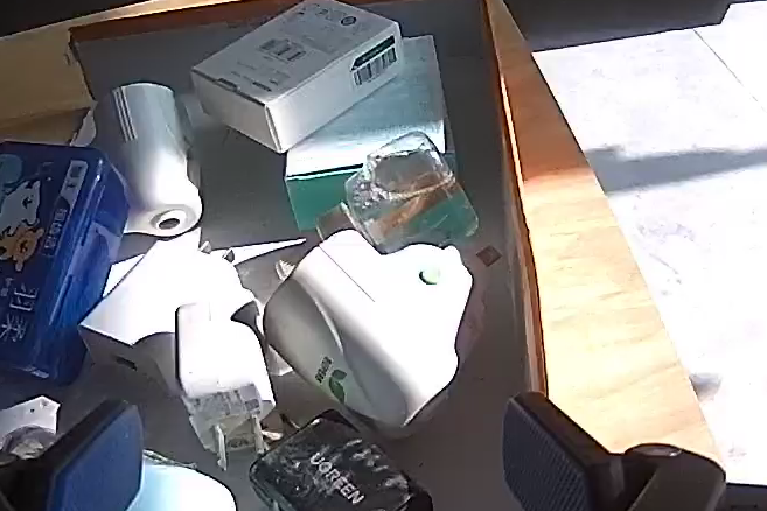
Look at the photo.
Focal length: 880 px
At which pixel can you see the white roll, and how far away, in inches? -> x=147, y=153, 14.0 inches
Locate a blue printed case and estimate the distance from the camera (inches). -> x=30, y=258, 12.6 inches
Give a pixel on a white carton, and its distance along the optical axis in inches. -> x=299, y=64, 14.3 inches
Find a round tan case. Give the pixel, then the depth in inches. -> Not in this picture.
